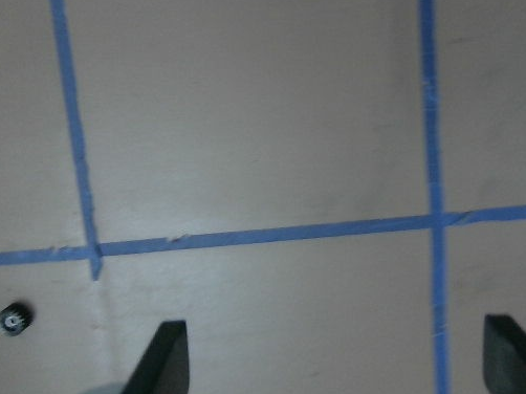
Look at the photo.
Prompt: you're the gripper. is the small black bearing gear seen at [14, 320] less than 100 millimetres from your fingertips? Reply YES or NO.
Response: NO.

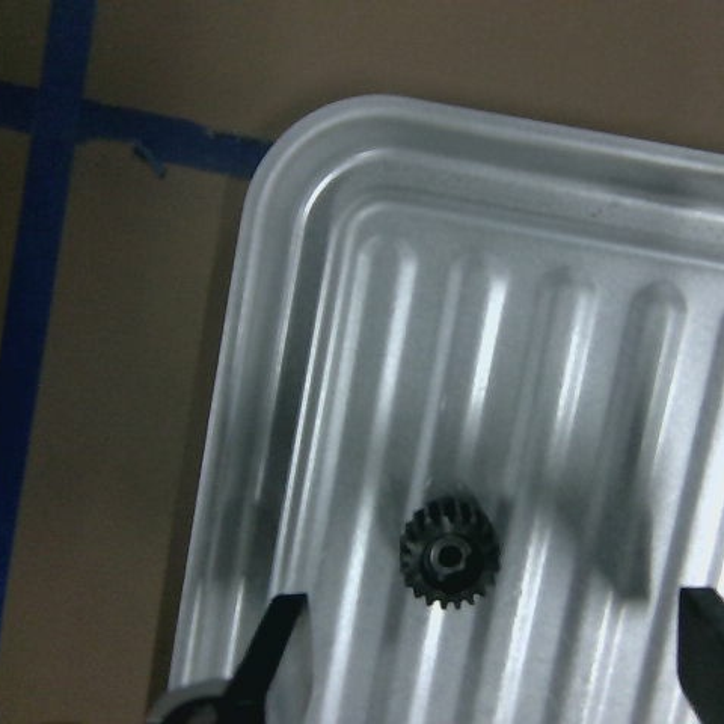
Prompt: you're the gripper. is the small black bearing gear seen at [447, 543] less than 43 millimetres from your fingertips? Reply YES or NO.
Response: YES.

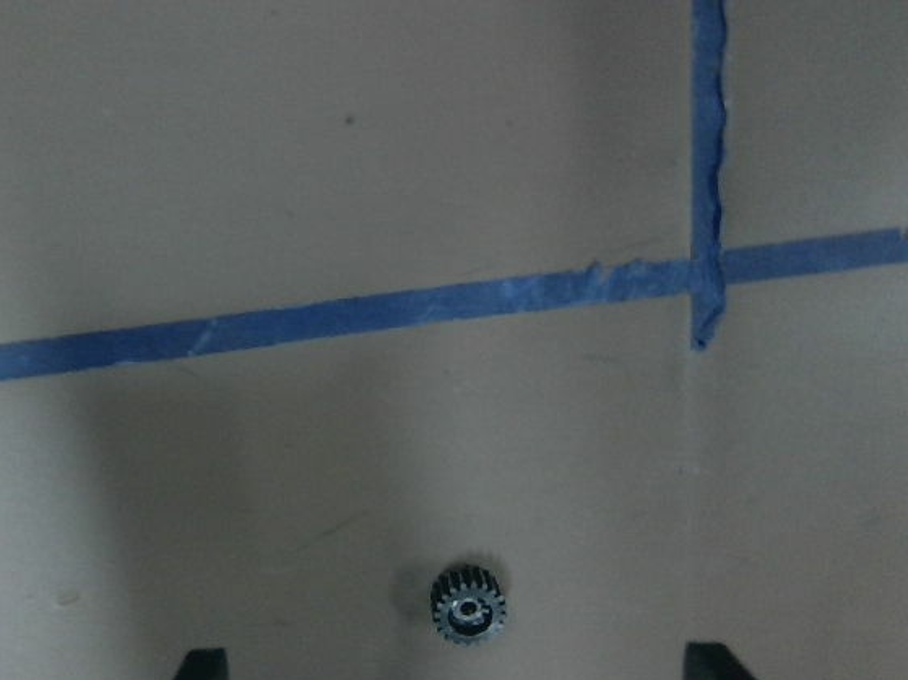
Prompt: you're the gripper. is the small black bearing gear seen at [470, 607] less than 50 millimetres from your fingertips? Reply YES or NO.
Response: NO.

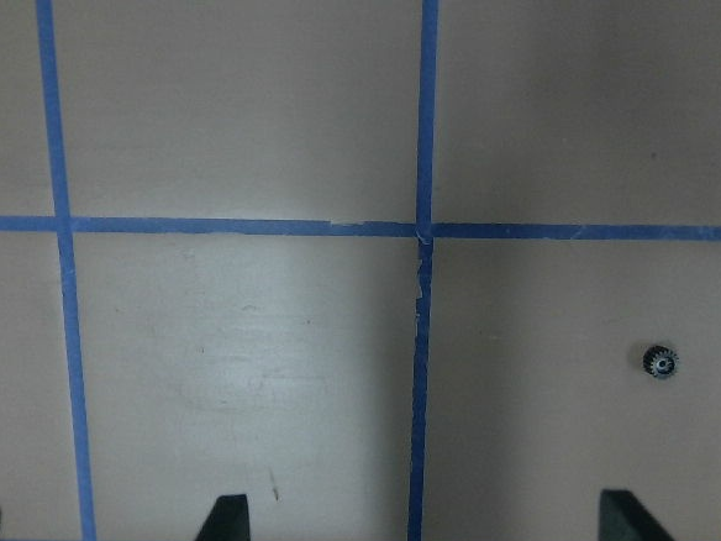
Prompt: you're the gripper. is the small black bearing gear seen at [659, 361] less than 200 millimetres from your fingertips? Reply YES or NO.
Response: NO.

